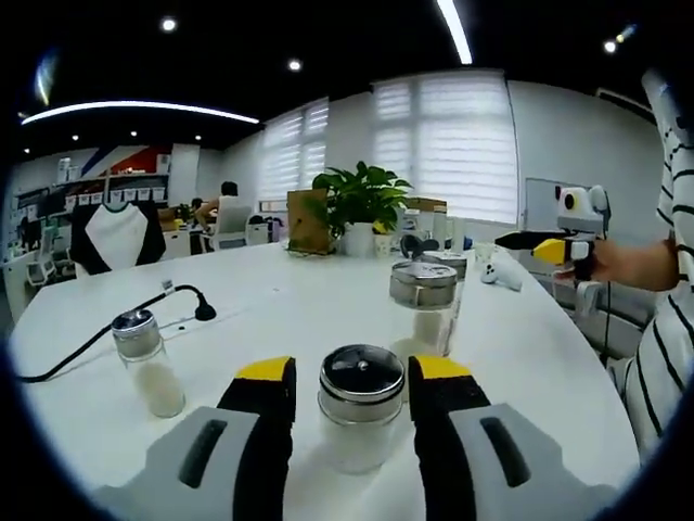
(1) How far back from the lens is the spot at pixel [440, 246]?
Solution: about 102.2 centimetres
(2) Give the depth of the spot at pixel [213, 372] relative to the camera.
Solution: about 18.7 centimetres
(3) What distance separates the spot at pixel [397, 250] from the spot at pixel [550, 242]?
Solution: about 84.7 centimetres
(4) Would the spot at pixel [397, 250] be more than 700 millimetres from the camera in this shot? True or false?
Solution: true
